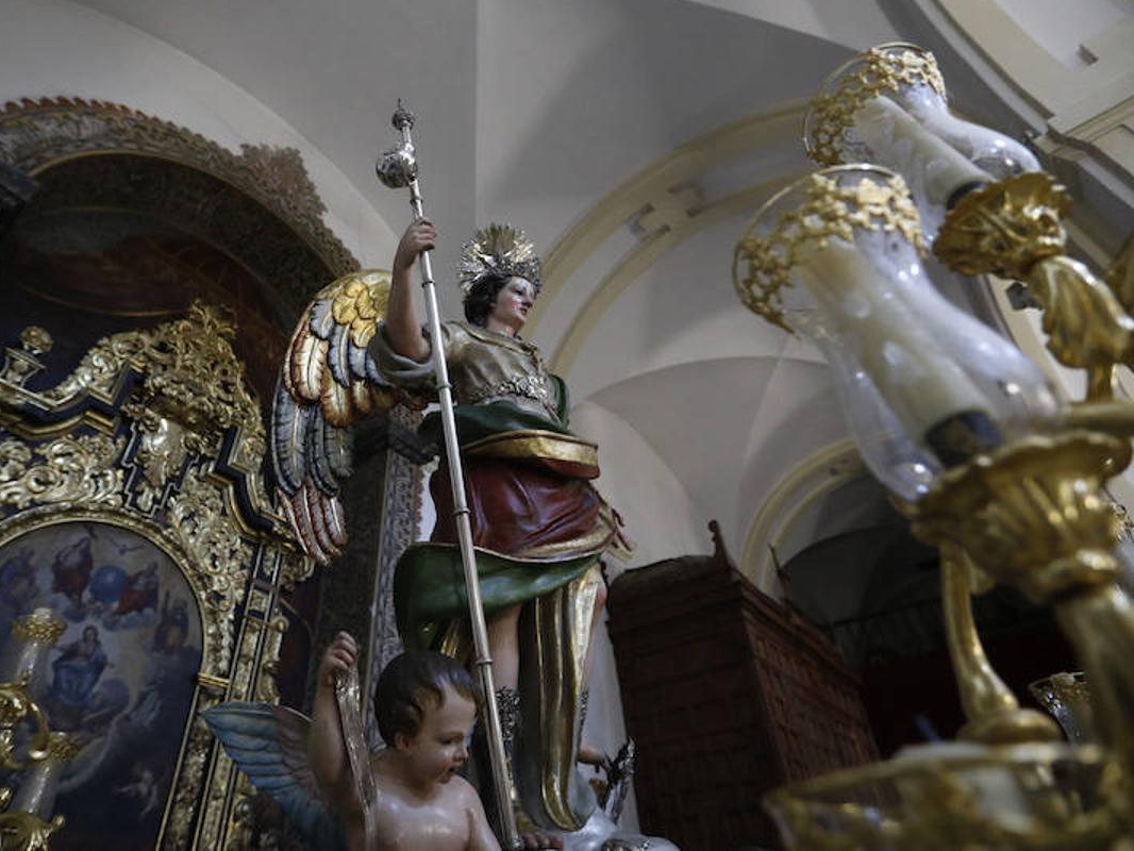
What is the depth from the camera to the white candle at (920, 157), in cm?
93.8
